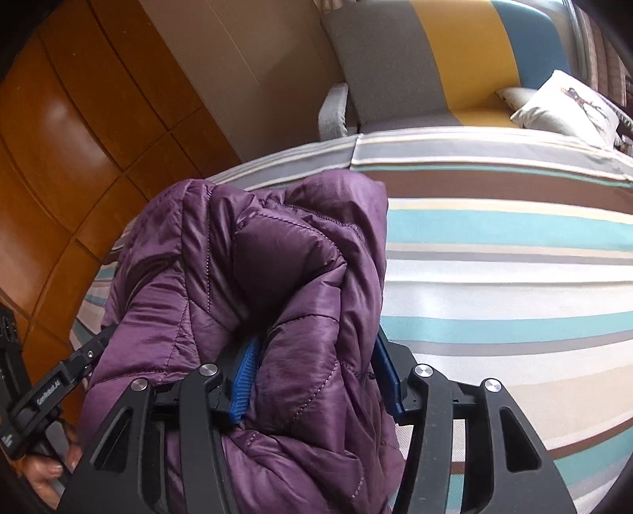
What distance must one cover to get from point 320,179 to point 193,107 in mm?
1568

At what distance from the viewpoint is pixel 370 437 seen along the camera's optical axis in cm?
7.6

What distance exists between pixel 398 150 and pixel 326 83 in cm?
110.3

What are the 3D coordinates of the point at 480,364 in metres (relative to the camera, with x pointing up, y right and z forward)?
(-0.063, 0.103, 0.118)

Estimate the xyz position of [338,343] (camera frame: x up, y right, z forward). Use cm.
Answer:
(-3.1, 0.8, 8.9)

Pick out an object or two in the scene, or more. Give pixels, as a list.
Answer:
- white cushion (570, 103)

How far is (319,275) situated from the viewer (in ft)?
0.328

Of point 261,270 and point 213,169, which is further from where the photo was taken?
point 213,169

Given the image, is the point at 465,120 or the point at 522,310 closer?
the point at 522,310

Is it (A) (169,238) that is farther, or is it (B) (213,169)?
(B) (213,169)

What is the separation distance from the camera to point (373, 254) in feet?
0.348

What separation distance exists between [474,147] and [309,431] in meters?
0.331

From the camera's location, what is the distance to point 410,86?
27.80 inches

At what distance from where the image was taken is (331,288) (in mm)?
97

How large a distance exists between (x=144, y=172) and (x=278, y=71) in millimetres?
875

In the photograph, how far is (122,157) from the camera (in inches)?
30.52

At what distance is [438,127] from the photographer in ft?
0.926

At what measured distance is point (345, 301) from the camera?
0.095 metres
